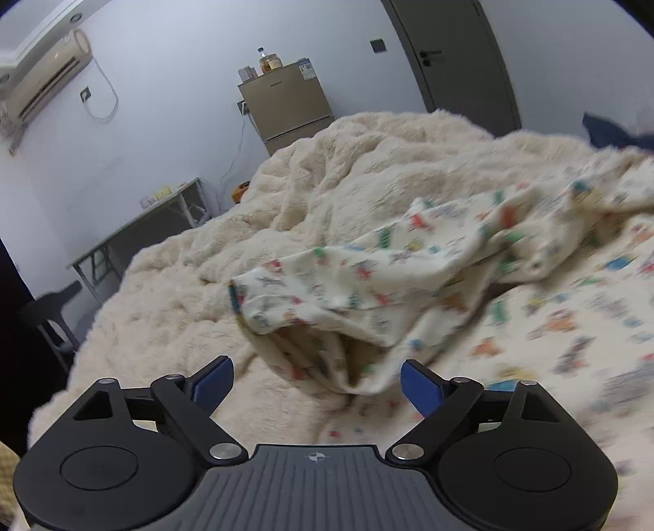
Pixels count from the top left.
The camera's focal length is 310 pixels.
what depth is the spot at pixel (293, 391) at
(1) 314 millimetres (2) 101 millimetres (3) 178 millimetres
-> (1) 314 millimetres
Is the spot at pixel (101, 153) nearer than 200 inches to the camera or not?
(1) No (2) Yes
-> (2) Yes
